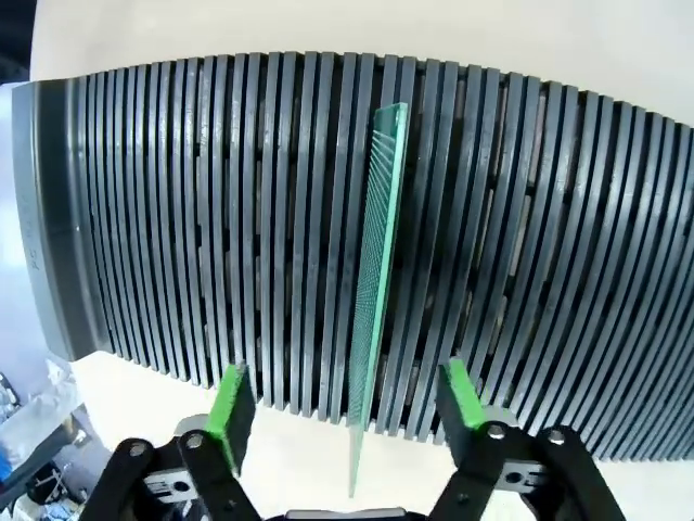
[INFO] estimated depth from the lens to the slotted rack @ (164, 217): 182 millimeters
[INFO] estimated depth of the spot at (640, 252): 136 millimeters
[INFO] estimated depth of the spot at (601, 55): 130 millimeters
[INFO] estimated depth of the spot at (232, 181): 169 millimeters
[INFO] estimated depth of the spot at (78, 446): 1976 millimeters
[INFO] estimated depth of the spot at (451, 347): 172 millimeters
